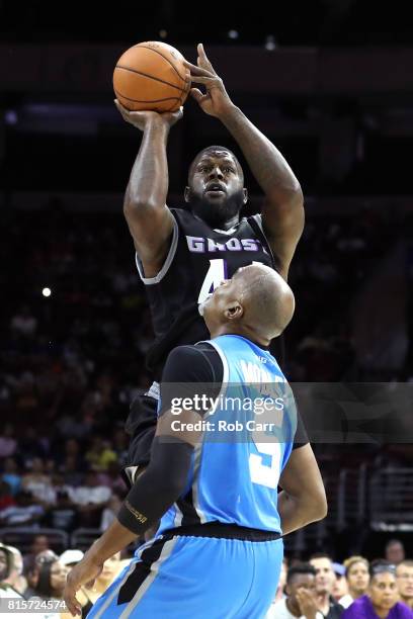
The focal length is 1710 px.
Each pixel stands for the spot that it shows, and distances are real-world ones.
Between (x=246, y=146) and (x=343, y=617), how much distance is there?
5916 mm

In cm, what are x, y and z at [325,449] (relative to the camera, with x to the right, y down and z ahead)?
(153, 181, 2206)

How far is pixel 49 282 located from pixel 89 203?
4.26 metres

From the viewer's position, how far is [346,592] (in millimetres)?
14768

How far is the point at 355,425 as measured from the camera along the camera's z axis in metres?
14.1

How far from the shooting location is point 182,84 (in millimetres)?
6851

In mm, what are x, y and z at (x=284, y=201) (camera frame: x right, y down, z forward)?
(320, -439, 6974)

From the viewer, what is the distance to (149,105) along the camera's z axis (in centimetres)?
682

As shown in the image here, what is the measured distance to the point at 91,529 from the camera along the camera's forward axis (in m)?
17.9

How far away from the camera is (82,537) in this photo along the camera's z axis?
1835 cm

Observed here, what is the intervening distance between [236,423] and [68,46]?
2446 centimetres

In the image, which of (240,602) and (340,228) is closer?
(240,602)

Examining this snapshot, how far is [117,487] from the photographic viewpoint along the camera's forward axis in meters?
19.2

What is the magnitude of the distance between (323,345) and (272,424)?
72.2ft

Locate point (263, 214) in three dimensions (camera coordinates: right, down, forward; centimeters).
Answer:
(24, -40, 715)

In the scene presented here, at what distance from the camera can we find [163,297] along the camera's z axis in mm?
6820

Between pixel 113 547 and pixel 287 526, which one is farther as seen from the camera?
pixel 287 526

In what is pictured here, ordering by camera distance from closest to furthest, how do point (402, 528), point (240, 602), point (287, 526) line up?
point (240, 602) < point (287, 526) < point (402, 528)

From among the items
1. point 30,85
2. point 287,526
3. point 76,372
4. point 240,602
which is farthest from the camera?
point 30,85

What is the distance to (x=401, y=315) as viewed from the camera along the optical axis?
101 feet

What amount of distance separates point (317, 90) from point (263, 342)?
80.1ft

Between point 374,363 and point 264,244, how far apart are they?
21926 millimetres

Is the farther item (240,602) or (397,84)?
(397,84)
